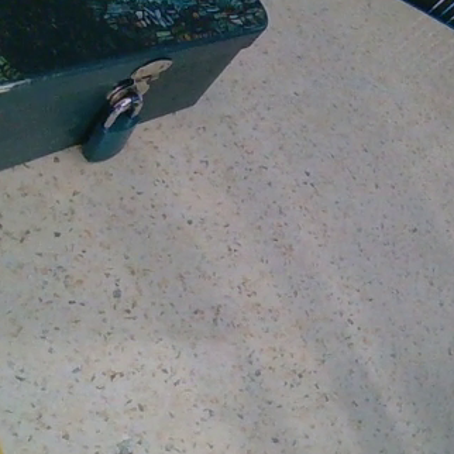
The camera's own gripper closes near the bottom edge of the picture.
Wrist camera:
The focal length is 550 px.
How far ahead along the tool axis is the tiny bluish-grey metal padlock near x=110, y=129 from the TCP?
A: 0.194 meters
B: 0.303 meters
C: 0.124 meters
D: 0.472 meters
A: 0.194 meters

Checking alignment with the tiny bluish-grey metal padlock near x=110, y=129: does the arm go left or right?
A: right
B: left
B: left

